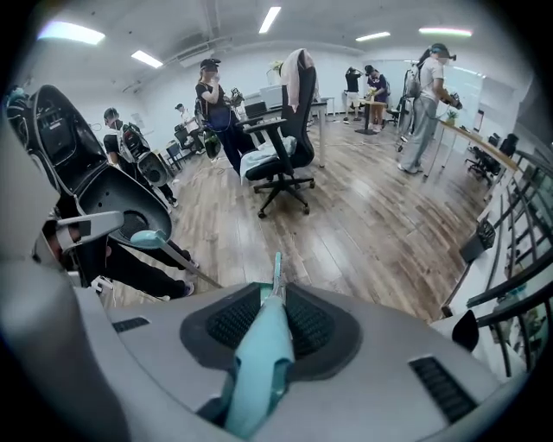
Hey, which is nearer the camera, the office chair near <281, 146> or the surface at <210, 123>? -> the office chair near <281, 146>
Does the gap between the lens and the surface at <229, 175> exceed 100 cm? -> yes
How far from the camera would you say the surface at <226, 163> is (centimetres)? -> 239 cm
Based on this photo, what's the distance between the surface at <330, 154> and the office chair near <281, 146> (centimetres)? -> 144 cm
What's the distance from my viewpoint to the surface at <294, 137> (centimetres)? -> 88 cm
